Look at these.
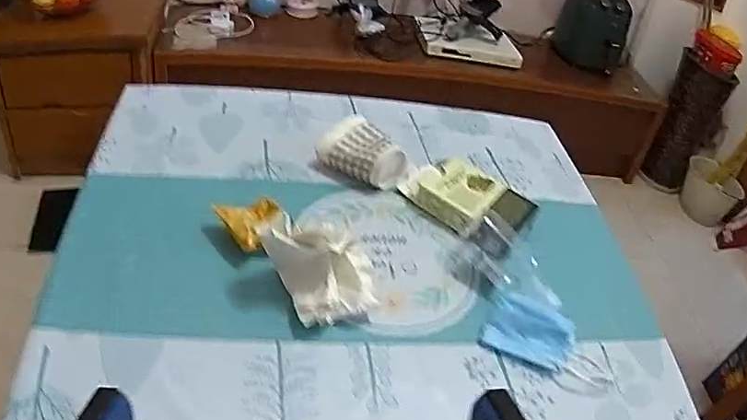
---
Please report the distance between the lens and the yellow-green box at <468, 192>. 25.1in
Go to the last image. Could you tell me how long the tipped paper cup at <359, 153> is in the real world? 4.1in
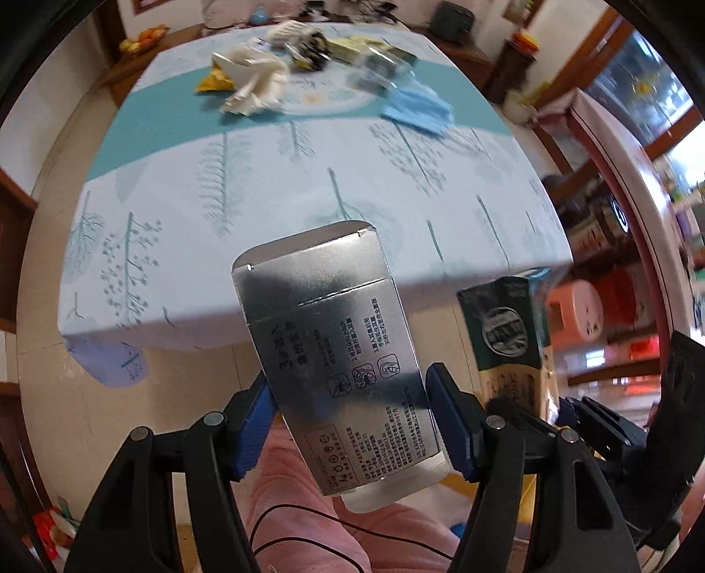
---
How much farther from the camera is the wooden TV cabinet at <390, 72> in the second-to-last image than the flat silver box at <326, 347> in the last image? 59.0in
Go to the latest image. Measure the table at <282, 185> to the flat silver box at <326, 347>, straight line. 7.7in
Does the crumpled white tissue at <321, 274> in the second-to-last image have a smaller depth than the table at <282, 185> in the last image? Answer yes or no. no
